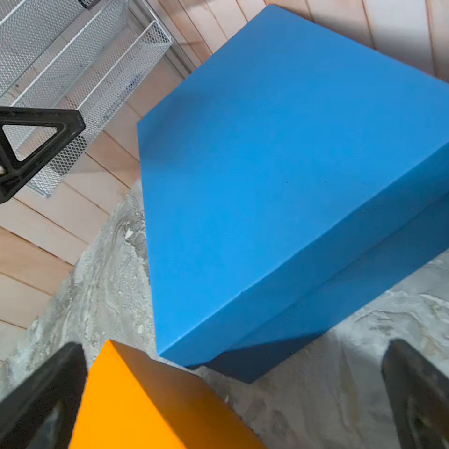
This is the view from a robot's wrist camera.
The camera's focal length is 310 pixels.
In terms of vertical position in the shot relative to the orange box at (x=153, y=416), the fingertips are further up.
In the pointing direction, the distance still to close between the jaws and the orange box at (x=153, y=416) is 4.8 centimetres.
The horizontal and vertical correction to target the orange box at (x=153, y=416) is 5.2 centimetres to the left and 11.5 centimetres down.
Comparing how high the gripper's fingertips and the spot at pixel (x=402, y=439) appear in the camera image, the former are higher.
